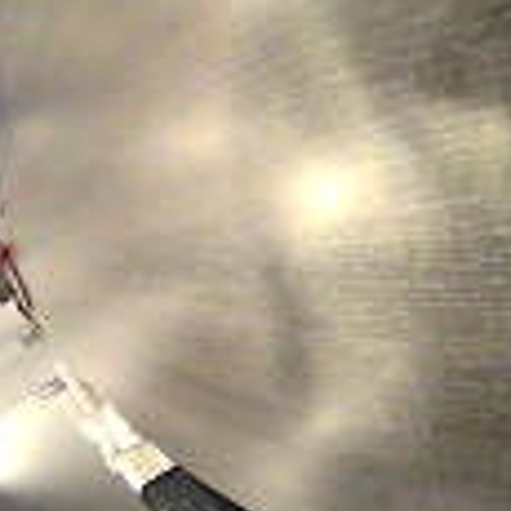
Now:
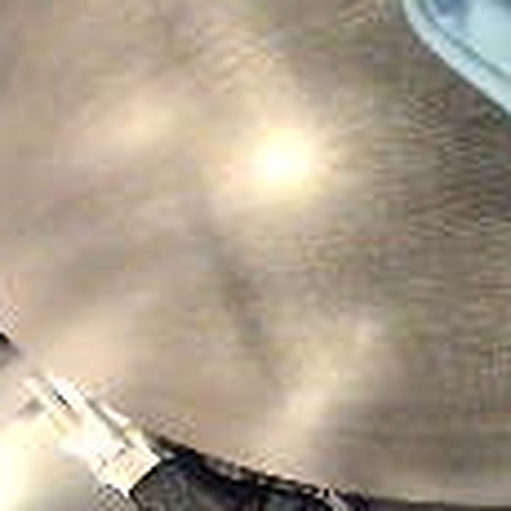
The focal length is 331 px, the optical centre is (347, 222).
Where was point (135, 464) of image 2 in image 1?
[149, 462]
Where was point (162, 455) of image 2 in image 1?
[177, 462]
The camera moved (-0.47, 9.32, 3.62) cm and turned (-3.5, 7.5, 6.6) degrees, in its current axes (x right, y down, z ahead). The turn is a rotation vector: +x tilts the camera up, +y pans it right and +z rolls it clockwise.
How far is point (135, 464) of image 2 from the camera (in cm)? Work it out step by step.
In image 1: (149, 462)
Lens distortion: too large to triangulate
Depth by eye ~ 144.0 cm
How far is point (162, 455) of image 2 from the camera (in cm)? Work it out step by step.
In image 1: (177, 462)
Lens distortion: too large to triangulate
Depth by eye ~ 94.1 cm
